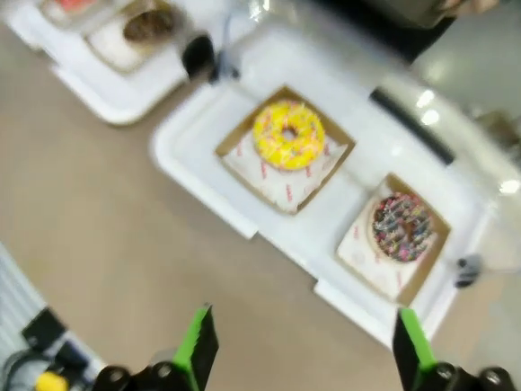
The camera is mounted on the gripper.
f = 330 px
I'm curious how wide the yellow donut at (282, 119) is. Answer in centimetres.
9.4 cm
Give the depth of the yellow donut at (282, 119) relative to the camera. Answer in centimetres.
40.8 cm
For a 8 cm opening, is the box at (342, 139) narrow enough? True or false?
false
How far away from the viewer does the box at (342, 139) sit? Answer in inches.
17.1 in
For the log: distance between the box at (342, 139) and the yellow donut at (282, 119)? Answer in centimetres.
8.9 cm
